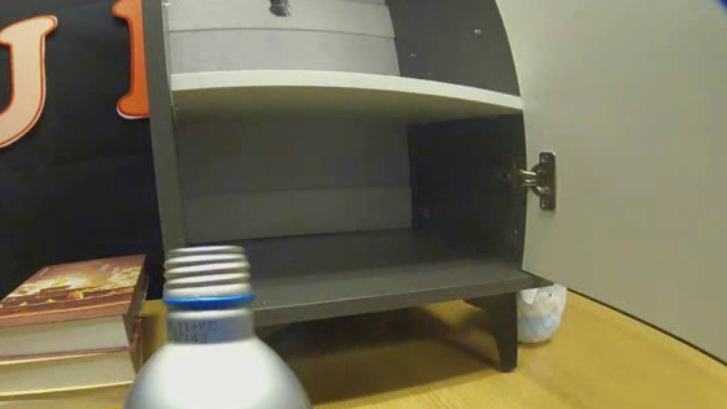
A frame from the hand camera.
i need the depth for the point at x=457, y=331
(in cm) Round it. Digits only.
56

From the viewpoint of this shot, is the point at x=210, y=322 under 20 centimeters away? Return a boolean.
True

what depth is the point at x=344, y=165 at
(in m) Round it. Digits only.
0.62

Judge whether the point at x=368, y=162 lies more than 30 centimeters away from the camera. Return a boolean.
True

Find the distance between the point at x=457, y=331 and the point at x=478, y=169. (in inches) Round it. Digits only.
10

